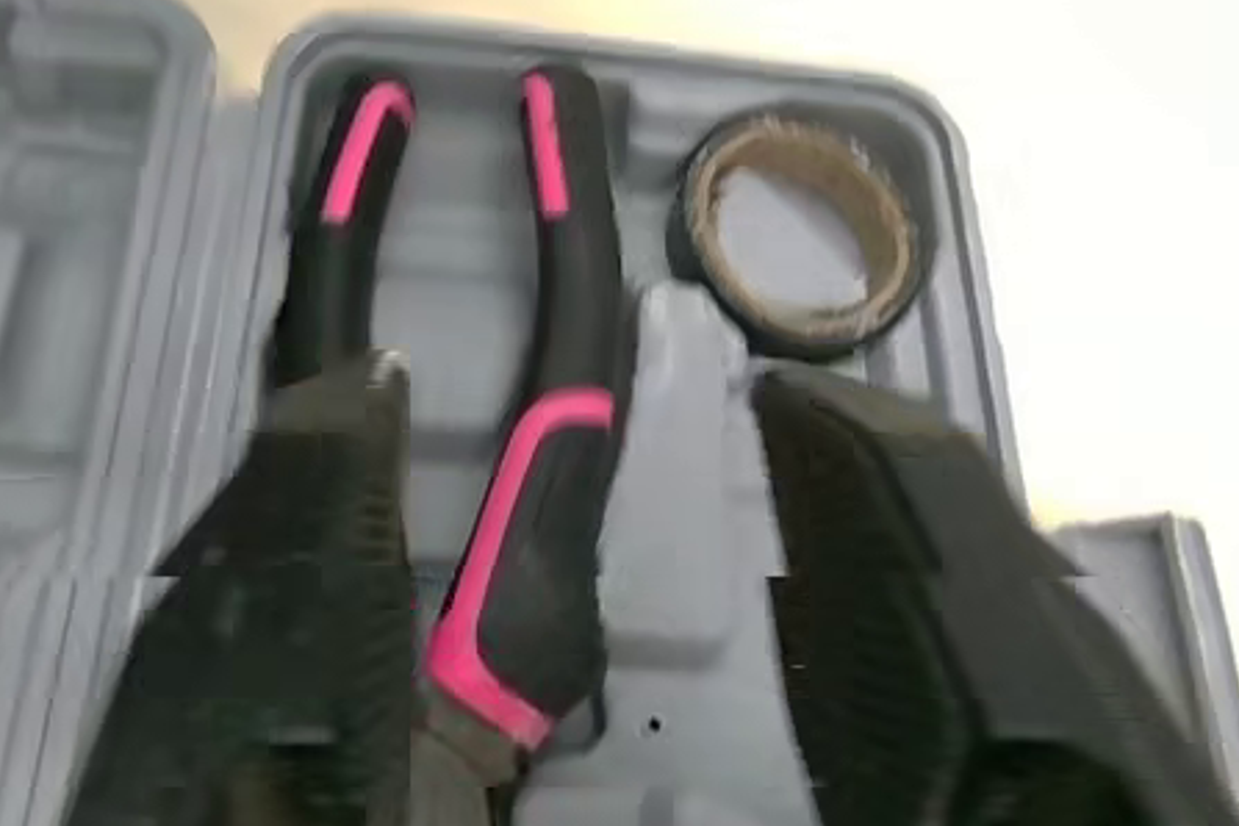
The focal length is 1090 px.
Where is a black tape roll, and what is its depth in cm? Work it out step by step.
Position in the image: (771, 145)
Opposite edges: (699, 145), (888, 328)
Size in pixels = sqrt((888 - 699)^2 + (328 - 145)^2) = 263 px
Real size ≈ 4.3 cm
Distance = focal length * real size / size in pixels = 1090 * 4.3 / 263 = 17.8 cm
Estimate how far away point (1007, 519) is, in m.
0.067
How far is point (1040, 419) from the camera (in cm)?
19.0
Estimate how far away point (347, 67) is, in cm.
18.3
